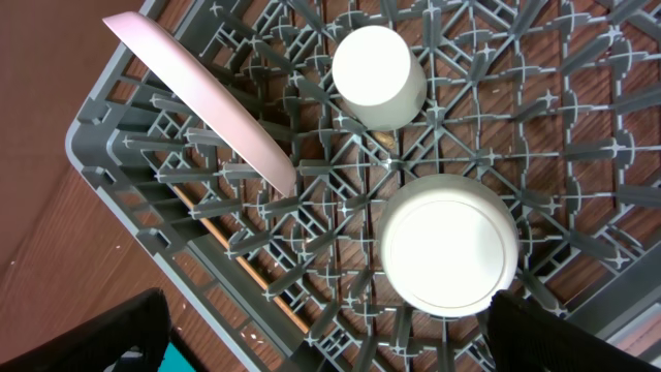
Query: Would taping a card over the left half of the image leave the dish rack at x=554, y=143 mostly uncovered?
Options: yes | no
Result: yes
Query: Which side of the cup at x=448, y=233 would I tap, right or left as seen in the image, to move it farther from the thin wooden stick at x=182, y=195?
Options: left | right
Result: left
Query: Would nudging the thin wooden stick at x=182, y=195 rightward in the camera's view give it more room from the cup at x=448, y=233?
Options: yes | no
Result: no
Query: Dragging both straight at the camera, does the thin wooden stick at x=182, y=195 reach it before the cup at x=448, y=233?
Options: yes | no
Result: no
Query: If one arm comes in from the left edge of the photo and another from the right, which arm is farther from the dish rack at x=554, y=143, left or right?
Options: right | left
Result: left
